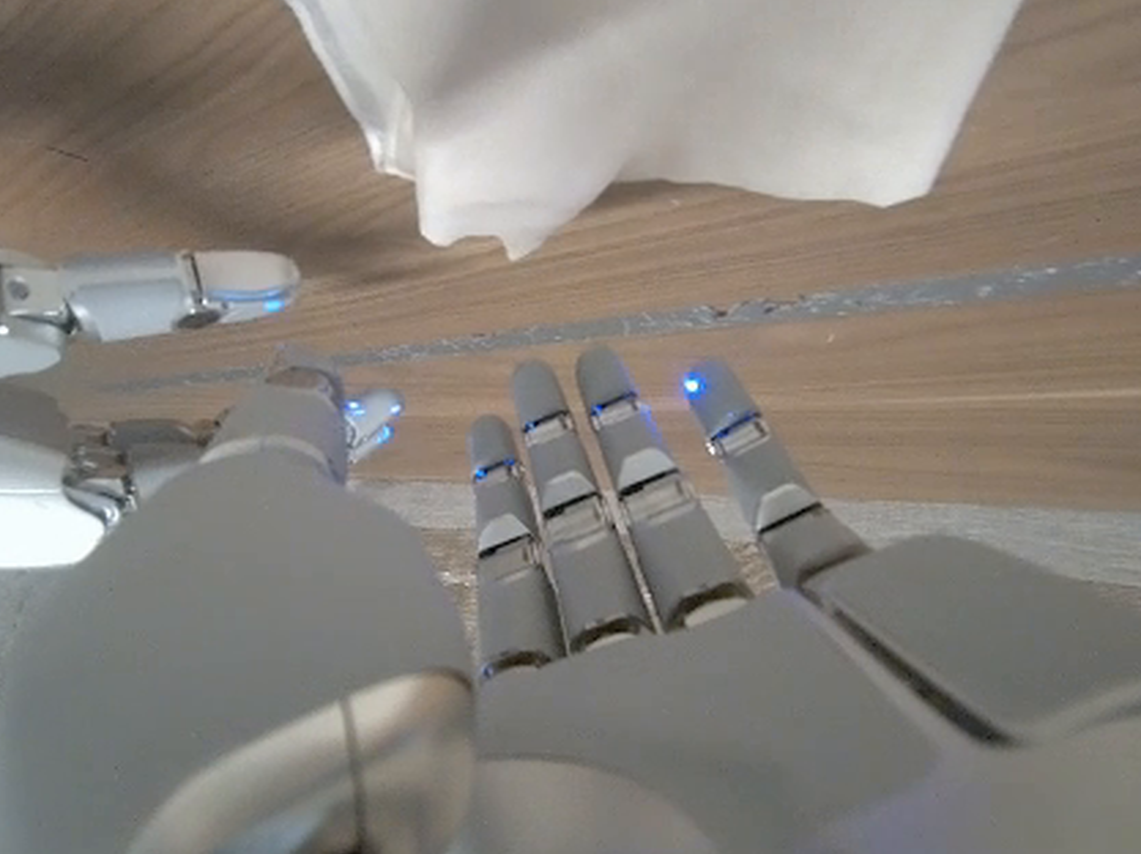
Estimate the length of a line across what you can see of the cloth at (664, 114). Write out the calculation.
True size ~ 19.9 cm
Edge pixels: (354, 114), (961, 114)
Size in the image = 961 - 354 = 607 px
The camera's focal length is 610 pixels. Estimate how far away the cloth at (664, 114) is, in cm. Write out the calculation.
Distance = focal length * true size / size in the image = 610 * 19.9 / 607 = 20.0 cm
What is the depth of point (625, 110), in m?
0.191
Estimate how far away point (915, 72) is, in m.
0.172
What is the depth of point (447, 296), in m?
0.345
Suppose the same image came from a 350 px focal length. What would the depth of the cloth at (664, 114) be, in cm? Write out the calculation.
Distance = focal length * true size / size in the image = 350 * 19.9 / 607 = 11.5 cm
